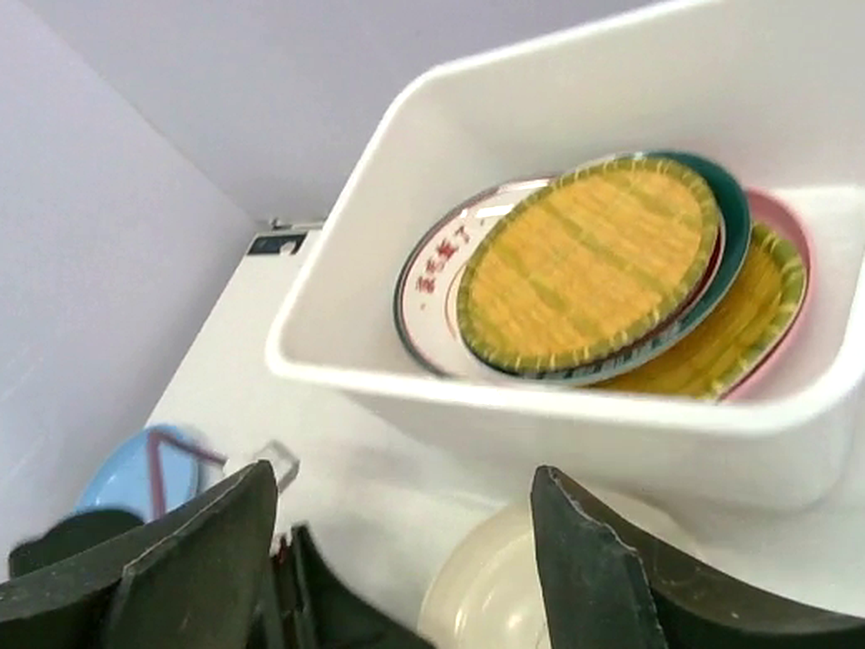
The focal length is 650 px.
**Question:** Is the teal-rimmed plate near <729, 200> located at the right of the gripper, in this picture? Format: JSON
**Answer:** {"estimate": true}

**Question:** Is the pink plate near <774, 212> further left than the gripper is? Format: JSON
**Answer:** {"estimate": false}

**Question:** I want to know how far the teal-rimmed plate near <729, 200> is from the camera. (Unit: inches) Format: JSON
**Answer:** {"estimate_in": 14.9}

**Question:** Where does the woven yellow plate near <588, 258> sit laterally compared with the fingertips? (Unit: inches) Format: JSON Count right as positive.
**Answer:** {"right_in": 4.3}

